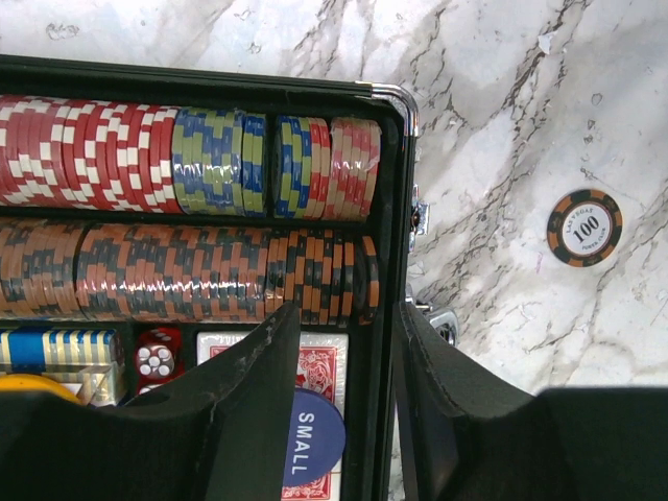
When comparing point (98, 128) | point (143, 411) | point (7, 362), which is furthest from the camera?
point (7, 362)

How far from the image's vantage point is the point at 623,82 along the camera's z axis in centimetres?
20.7

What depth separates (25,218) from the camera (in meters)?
0.181

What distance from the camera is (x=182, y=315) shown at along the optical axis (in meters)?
0.177

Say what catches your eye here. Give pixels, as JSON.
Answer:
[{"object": "orange disc", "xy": [28, 384]}]

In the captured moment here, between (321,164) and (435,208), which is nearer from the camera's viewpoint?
(321,164)

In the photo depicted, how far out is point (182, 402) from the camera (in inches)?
2.82

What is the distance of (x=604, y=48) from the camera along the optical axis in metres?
0.203

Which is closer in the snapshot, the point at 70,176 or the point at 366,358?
the point at 70,176

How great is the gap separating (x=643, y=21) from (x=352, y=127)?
0.157m

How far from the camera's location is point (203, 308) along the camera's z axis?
0.174 meters

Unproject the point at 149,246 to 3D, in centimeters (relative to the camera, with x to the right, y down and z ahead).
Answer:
(-6.7, -0.1, 17.1)

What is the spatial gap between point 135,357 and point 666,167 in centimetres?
26.9

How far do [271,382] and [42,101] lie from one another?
0.133m

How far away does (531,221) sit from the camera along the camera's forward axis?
0.720 ft

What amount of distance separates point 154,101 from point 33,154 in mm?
44

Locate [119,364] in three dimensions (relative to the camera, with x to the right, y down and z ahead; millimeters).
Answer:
(-90, 48, 197)

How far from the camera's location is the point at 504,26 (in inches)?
7.87
